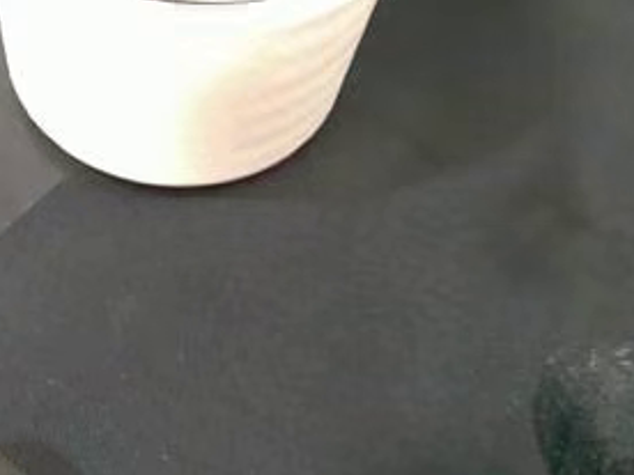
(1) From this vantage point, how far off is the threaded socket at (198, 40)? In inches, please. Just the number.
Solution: 4.9
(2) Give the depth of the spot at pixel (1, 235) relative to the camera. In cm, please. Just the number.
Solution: 14.5
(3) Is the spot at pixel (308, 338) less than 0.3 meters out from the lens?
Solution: Yes.
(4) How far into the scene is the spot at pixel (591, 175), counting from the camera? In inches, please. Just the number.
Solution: 6.9
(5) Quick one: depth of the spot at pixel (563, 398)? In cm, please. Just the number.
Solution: 9.7
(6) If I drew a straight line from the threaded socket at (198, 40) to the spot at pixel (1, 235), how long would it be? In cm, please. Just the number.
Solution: 4.8
